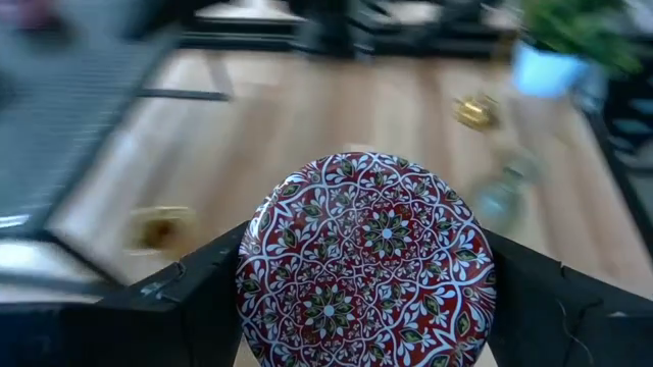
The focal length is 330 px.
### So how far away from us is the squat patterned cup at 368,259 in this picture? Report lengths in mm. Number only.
72

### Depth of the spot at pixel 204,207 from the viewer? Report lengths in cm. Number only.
39.0

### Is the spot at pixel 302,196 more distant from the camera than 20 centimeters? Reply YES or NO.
NO

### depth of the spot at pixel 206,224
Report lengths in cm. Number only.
37.5

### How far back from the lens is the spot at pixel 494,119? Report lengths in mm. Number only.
449

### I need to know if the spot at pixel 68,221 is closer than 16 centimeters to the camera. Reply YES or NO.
NO

